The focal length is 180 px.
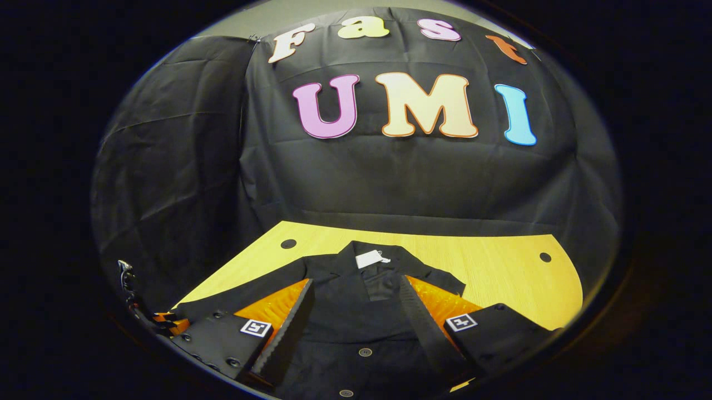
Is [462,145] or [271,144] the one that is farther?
[271,144]

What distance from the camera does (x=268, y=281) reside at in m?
0.392

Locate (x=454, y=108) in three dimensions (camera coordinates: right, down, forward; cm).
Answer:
(36.9, -45.0, 47.7)

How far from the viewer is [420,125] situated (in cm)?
55.8

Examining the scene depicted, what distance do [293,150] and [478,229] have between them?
91.5 centimetres

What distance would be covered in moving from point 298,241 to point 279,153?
51.2 cm

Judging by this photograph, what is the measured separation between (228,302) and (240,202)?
0.693 m

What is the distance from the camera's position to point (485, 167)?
539 millimetres

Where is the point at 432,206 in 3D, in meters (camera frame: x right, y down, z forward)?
(0.323, -0.048, 0.691)

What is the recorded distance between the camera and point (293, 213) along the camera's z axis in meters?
0.928

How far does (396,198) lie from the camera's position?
0.724 metres

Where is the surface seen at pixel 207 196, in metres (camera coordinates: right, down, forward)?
(-0.668, -0.107, 0.646)

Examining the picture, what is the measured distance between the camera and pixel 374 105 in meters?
0.573

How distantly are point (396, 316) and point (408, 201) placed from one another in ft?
1.757

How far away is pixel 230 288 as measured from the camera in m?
0.361

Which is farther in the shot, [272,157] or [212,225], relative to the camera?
[272,157]

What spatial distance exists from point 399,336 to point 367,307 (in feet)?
0.323

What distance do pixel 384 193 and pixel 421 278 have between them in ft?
1.463

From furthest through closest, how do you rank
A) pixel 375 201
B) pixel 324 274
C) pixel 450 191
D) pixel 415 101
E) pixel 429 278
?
1. pixel 375 201
2. pixel 450 191
3. pixel 415 101
4. pixel 324 274
5. pixel 429 278

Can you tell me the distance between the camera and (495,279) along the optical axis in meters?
0.317

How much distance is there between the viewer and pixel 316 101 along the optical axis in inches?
24.44

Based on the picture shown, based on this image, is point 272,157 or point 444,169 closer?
point 444,169

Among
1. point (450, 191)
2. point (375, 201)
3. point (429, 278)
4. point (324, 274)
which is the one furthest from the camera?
point (375, 201)
